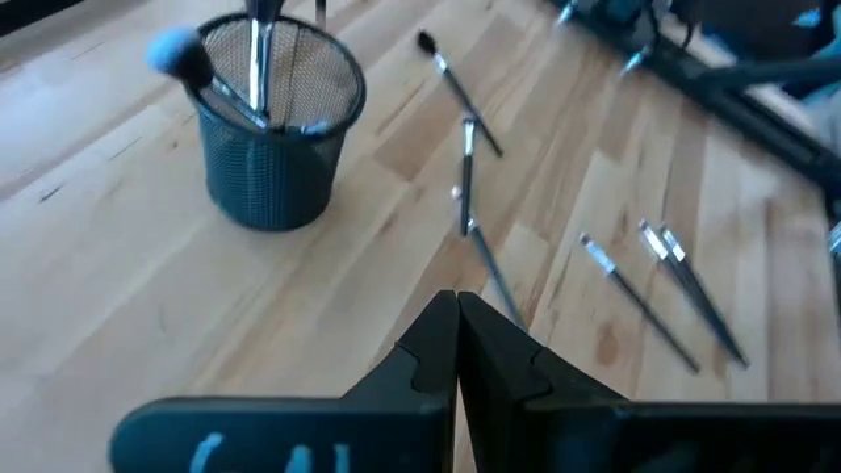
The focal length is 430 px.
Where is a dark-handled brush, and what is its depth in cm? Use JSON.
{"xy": [594, 250], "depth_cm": 36.7}
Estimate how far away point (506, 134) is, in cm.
39.7
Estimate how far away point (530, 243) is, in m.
0.347
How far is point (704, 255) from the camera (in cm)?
41.6
